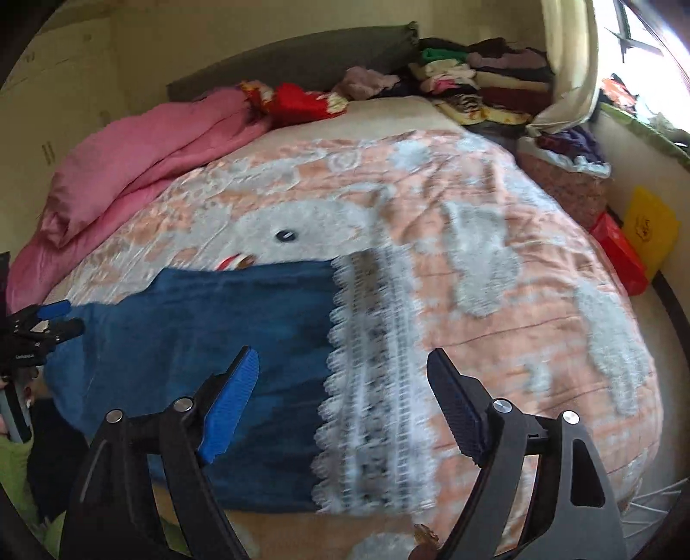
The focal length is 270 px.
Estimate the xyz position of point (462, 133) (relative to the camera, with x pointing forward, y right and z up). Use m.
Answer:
(0.559, 0.314, 0.393)

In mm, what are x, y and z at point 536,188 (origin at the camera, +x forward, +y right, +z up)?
(349, 340, 167)

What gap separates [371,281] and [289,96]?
3.595 ft

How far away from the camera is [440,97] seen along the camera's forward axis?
3.891 feet

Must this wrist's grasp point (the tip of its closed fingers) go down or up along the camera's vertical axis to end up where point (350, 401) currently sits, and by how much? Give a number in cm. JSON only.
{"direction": "down", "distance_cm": 3.9}

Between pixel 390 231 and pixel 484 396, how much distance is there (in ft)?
0.76

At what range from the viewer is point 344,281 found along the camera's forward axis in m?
0.22

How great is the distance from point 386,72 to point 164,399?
2061mm

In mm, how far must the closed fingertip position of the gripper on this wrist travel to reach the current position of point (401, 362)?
56

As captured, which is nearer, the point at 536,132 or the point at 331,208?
the point at 331,208

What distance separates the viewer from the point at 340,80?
1.47 m

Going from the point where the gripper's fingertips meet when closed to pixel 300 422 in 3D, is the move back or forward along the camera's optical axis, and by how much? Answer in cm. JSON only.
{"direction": "forward", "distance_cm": 2.6}

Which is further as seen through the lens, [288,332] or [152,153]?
[152,153]

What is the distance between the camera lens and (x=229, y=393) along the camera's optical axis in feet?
0.27

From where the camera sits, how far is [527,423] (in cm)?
5.6

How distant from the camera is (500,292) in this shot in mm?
209

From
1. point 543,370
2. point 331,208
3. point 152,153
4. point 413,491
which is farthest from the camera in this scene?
point 152,153

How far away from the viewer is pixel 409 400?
5.88 inches

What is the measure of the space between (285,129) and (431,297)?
3.303 feet

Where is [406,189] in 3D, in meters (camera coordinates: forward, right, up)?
(0.364, 0.093, 0.138)

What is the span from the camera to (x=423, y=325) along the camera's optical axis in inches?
8.03

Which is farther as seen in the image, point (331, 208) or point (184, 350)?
point (331, 208)

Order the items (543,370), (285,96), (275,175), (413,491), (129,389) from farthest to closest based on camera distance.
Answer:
1. (285,96)
2. (275,175)
3. (129,389)
4. (543,370)
5. (413,491)

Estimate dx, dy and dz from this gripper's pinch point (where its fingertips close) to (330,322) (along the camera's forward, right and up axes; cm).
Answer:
(7.1, -1.0, 0.7)

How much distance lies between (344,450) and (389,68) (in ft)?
6.81

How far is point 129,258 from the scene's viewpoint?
0.37 metres

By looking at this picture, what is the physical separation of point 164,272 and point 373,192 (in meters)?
0.31
